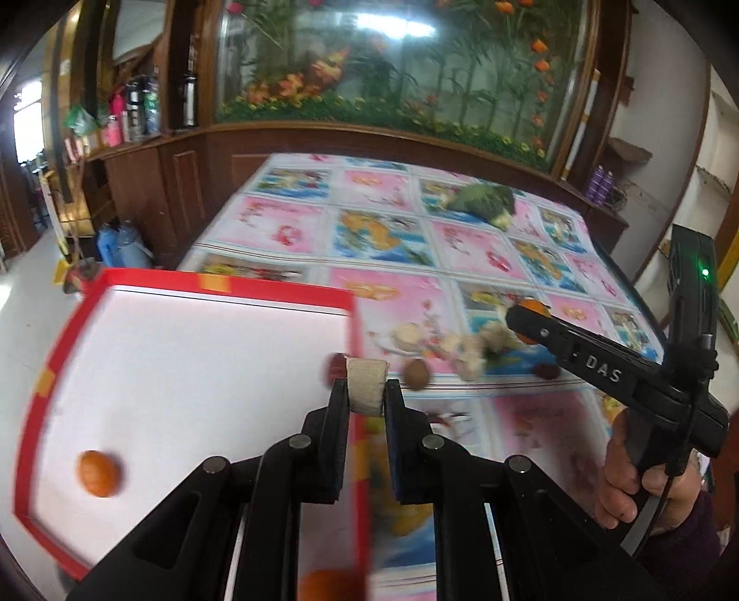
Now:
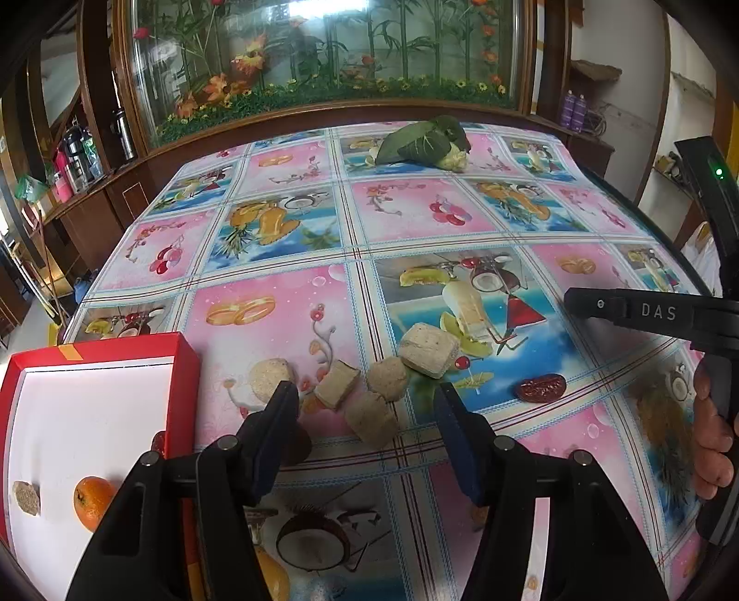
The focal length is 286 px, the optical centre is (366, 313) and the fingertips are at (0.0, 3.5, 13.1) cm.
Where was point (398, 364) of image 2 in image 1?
[481, 340]
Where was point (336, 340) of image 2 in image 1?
[441, 322]
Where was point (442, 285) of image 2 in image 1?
[495, 305]
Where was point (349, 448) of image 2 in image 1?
[452, 380]
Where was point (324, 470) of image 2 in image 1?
[437, 390]
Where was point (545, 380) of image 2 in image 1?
[550, 368]
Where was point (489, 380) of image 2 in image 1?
[520, 361]
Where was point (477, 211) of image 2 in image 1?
[515, 263]
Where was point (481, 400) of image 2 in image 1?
[516, 370]
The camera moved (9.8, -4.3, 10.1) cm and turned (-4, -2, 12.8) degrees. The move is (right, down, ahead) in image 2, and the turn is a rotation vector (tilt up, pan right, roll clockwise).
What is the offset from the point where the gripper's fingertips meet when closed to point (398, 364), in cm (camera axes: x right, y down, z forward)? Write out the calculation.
Same point in image 1: (481, 340)
Lens distortion: too large to triangulate
Estimated depth: about 14.1 cm
Right of the camera = (x - centre x) * depth / focal length = (398 - 366) * 14.1 / 286 = 1.6 cm
Down from the camera = (y - centre y) * depth / focal length = (364 - 313) * 14.1 / 286 = 2.5 cm
Offset = (right, down, depth) - fingertips = (1.6, 2.5, 14.1) - (0.0, 3.5, 13.1) = (1.6, -1.0, 1.0) cm
Between the fingers? maybe
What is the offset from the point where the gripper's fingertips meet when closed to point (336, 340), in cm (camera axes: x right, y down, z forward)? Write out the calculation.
Same point in image 1: (441, 322)
Lens distortion: small
Corrected for the turn = (441, 322) rotated by (4, 2, -12.8) degrees = (450, 284)
Parallax in x = 450 - 336 = 114 px
Pixels from centre = 450 - 366 = 84 px
Depth = (focal length * move right - pixels from centre * move ahead) / parallax = (286 * 9.8 - 84 * 10.1) / 114 = (2802.8 - 848.4) / 114 = 1954.4 / 114 = 17.1 cm
Right of the camera = (x - centre x) * depth / focal length = (336 - 366) * 17.1 / 286 = -1.8 cm
Down from the camera = (y - centre y) * depth / focal length = (340 - 313) * 17.1 / 286 = 1.6 cm
Offset = (right, down, depth) - fingertips = (-1.8, 1.6, 17.1) - (0.0, 3.5, 13.1) = (-1.8, -1.9, 4.0) cm
Between the fingers? no
